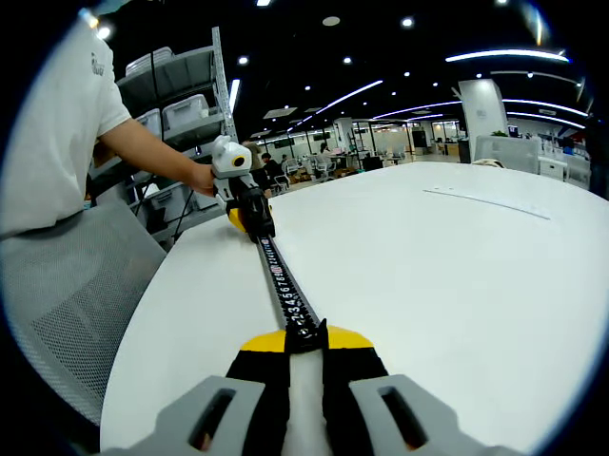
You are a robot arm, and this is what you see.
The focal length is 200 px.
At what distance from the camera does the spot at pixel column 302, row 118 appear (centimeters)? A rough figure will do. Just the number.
528
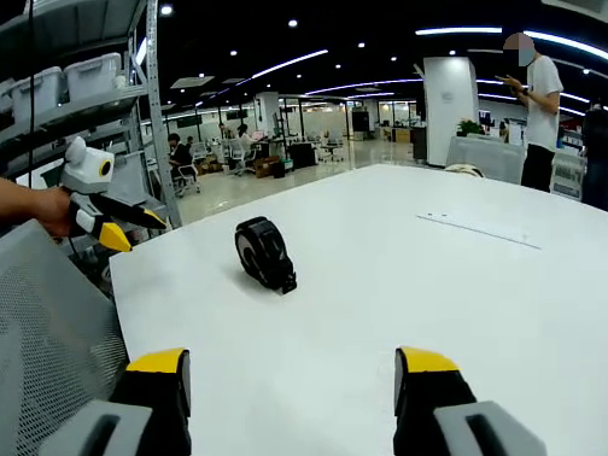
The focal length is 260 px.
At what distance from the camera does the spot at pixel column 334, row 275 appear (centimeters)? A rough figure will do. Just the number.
36
